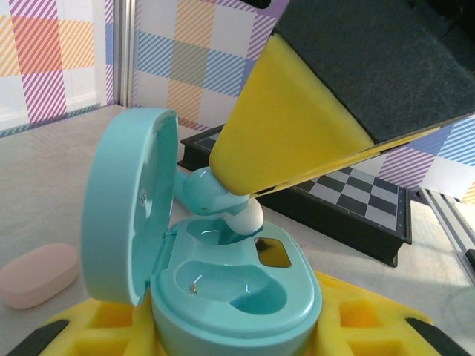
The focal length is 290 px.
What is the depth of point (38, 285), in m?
0.22
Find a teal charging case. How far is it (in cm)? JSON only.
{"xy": [251, 300], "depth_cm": 6.6}
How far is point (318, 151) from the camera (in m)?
0.07
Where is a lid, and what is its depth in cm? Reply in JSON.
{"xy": [130, 185], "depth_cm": 5.0}
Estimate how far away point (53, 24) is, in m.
0.52
